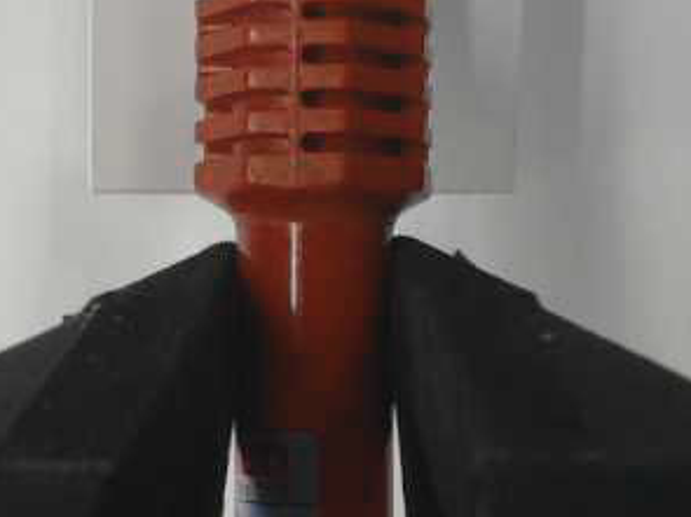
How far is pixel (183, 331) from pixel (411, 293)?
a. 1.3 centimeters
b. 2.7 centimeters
b. 2.7 centimeters
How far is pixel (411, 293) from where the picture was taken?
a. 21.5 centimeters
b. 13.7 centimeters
b. 13.7 centimeters
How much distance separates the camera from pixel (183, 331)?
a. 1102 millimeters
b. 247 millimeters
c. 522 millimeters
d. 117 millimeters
d. 117 millimeters
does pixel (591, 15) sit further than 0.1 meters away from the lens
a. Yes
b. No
a. Yes
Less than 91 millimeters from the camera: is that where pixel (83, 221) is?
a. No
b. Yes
a. No
